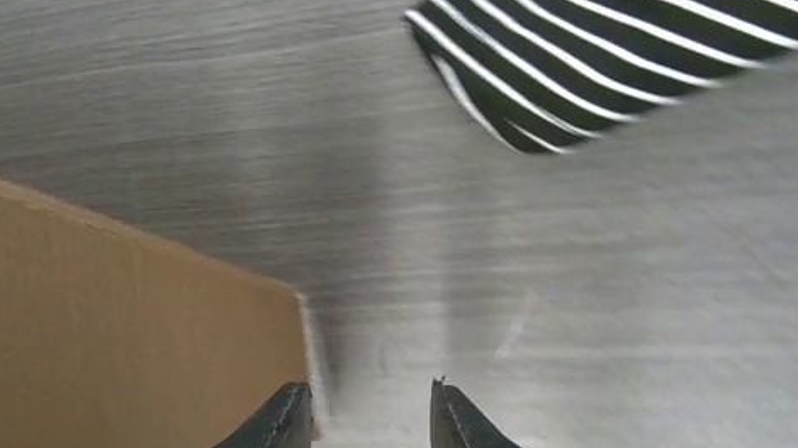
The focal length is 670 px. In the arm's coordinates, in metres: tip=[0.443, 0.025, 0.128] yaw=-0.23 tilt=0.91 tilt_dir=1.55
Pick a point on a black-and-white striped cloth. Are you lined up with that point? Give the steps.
Black-and-white striped cloth: at (615, 7)
Going straight down, the gripper lands at: (448, 359)
Gap right in the image ≈ 0.060 m
Gap up in the image ≈ 0.117 m
Image right, in the arm's axes = (cos(yaw), sin(yaw)) = (cos(-0.23), sin(-0.23)) = (0.974, -0.228)
Image up, in the arm's axes = (-sin(yaw), cos(yaw)) = (0.228, 0.974)
Move = gap right · image right + gap up · image up = 0.060 · (0.974, -0.228) + 0.117 · (0.228, 0.974) = (0.085, 0.100) m
Goal = tip + move = (0.443, 0.025) + (0.085, 0.100) = (0.528, 0.125) m
Length of the move = √(0.085² + 0.100²) = 0.131 m
Lined up (within 0.02 m)? 0.131 ≥ 0.02, so no
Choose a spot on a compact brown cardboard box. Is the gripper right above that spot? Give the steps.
Compact brown cardboard box: at (46, 355)
Going straight down, the gripper lands at: (448, 359)
Gap right in the image ≈ -0.052 m
Gap up in the image ≈ 0.010 m
Image right, in the arm's axes = (cos(yaw), sin(yaw)) = (cos(-0.23), sin(-0.23)) = (0.974, -0.228)
Image up, in the arm's axes = (-sin(yaw), cos(yaw)) = (0.228, 0.974)
Move = gap right · image right + gap up · image up = -0.052 · (0.974, -0.228) + 0.010 · (0.228, 0.974) = (-0.048, 0.022) m
Goal = tip + move = (0.443, 0.025) + (-0.048, 0.022) = (0.395, 0.047) m
Length of the move = √((-0.048)² + 0.022²) = 0.053 m
Lined up (within 0.02 m)? 0.053 ≥ 0.02, so no
